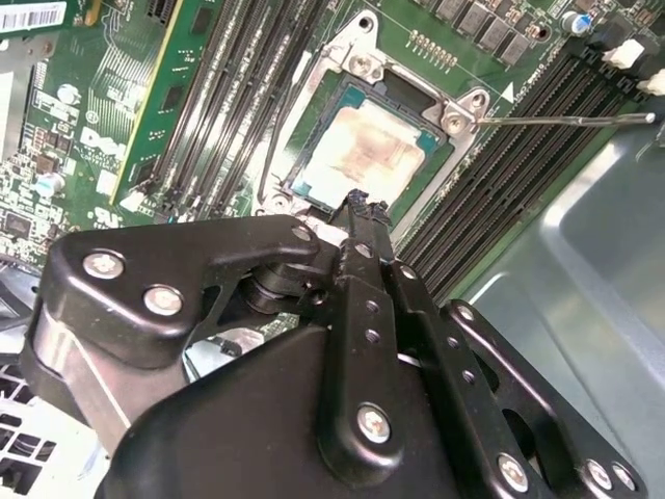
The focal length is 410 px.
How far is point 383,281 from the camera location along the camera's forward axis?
0.410ft

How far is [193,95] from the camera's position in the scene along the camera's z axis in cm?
16.7

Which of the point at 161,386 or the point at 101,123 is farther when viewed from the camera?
the point at 101,123

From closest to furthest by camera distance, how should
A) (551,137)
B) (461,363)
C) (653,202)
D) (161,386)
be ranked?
1. (161,386)
2. (461,363)
3. (653,202)
4. (551,137)

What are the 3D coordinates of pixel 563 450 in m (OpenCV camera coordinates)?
(0.049, 0.043, 0.086)

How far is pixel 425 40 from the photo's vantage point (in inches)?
6.23

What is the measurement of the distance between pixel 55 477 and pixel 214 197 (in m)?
0.169

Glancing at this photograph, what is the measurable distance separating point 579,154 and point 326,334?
0.535 feet

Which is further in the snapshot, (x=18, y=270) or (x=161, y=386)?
(x=18, y=270)

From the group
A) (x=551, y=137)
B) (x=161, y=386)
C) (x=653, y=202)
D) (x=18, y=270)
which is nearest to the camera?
(x=161, y=386)

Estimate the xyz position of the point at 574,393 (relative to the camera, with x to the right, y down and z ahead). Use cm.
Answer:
(8.9, 5.4, 15.0)

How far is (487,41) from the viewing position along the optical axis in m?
0.153

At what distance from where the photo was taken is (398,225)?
20.2 cm

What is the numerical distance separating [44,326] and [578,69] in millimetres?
196

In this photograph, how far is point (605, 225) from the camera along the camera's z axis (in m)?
0.171

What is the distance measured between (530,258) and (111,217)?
0.671 ft

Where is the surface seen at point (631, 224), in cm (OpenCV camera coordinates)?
(11.9, -0.9, 16.2)

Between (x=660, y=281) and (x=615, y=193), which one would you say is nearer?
(x=660, y=281)

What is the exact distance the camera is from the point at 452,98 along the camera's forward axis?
6.71 inches

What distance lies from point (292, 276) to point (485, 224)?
0.424 ft

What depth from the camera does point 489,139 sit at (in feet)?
0.592

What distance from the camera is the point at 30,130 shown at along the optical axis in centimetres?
17.7

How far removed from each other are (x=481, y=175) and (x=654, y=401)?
0.348 ft
